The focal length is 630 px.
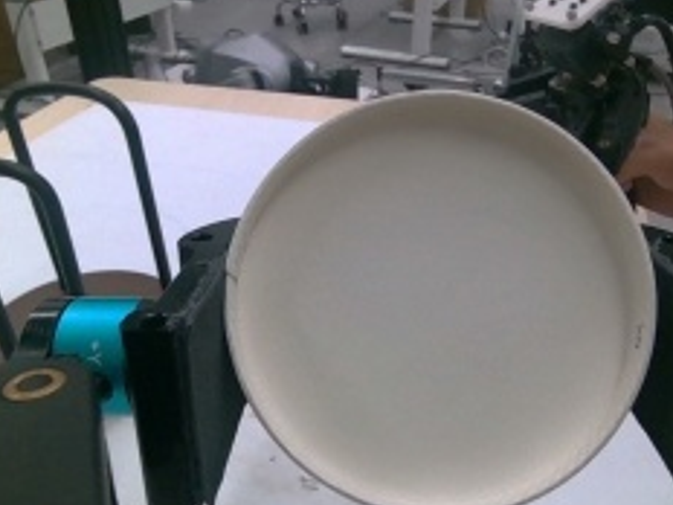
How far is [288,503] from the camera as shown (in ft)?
0.849

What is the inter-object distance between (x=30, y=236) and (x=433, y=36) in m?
2.947

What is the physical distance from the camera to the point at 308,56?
287.8 centimetres

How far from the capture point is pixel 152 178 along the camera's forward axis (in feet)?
1.664

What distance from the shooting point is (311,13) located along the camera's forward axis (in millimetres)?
3584

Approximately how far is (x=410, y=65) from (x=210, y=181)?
2.377 meters

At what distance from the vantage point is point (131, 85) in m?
0.721

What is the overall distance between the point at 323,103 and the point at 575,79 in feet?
1.098

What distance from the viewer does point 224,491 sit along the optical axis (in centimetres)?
26.4

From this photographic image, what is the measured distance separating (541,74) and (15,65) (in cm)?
270.3

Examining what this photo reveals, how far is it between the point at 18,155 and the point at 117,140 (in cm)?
26.2

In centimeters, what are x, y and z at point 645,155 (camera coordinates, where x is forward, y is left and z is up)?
(38.5, -19.5, 6.1)

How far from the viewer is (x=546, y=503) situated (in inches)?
10.09

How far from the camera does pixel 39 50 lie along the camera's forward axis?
2.150m

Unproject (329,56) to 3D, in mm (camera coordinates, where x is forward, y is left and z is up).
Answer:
(2878, 28, 890)

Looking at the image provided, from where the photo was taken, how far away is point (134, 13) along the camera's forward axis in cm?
254.5

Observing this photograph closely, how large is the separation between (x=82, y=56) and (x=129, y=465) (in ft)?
4.388

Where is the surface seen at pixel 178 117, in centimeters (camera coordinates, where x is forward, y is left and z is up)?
(61.3, 15.0, 12.9)
